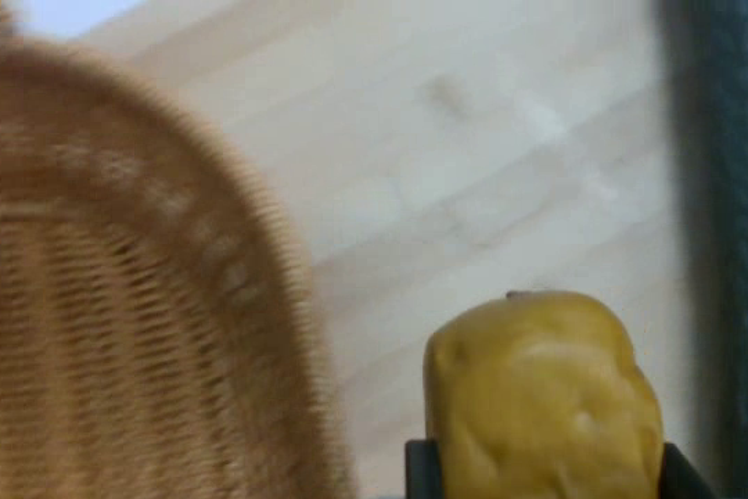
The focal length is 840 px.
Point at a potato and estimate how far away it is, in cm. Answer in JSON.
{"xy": [546, 444], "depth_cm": 15.4}
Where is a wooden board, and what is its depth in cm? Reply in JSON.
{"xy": [484, 154], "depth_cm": 35.4}
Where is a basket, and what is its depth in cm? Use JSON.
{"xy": [111, 417], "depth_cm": 33.2}
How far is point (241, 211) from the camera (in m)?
0.278
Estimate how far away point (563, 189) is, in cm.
35.4
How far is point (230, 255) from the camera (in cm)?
30.2
